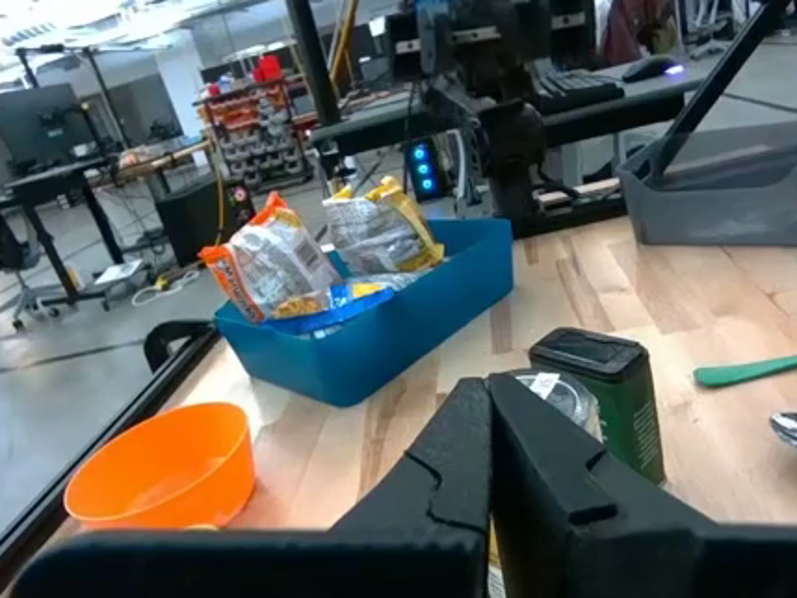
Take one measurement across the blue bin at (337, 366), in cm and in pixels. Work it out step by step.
Physical size ≈ 27.3 cm
Edge pixels: (247, 371), (512, 265)
Size in pixels = sqrt((512 - 247)^2 + (371 - 265)^2) = 285 px
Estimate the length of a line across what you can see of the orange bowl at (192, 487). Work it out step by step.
Physical size ≈ 11.8 cm
Edge pixels: (79, 471), (251, 463)
Size in pixels = sqrt((251 - 79)^2 + (471 - 463)^2) = 172 px
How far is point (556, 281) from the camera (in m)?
0.601
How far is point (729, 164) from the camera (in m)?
0.663
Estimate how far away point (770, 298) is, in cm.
46.3
